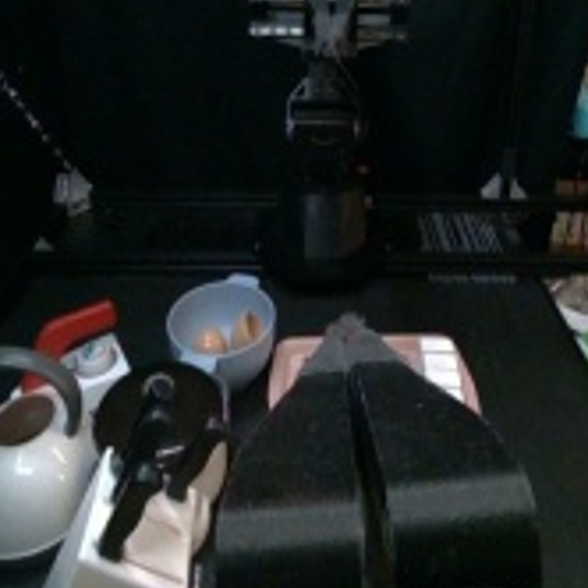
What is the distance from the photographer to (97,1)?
83.8 centimetres

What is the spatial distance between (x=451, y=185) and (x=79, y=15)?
605 mm

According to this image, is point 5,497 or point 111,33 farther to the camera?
point 111,33

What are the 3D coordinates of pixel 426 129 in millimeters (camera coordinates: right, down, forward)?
(205, -191, 840)

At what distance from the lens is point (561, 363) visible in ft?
1.976

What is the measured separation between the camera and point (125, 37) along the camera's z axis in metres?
0.853

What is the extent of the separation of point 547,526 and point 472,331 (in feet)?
1.981

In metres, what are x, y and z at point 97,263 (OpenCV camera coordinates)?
(-0.261, -0.031, 0.760)

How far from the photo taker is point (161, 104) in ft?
2.903

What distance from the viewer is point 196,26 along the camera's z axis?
836 millimetres

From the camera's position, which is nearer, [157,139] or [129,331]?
[129,331]

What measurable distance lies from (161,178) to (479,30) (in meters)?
0.530

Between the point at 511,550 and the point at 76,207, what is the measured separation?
897 millimetres

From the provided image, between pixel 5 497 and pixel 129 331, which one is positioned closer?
pixel 5 497

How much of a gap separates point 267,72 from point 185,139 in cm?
15.8

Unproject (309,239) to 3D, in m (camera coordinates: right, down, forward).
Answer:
(0.021, -0.052, 0.702)

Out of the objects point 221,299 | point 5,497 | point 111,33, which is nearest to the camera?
point 5,497

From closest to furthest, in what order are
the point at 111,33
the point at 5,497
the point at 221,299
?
the point at 5,497
the point at 221,299
the point at 111,33

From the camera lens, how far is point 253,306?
0.627m

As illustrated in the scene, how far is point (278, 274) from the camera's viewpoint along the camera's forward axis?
0.718 metres

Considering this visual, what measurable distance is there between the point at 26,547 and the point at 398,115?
642 mm

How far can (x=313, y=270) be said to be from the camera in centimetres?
69.7

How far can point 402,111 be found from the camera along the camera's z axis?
83.4 centimetres
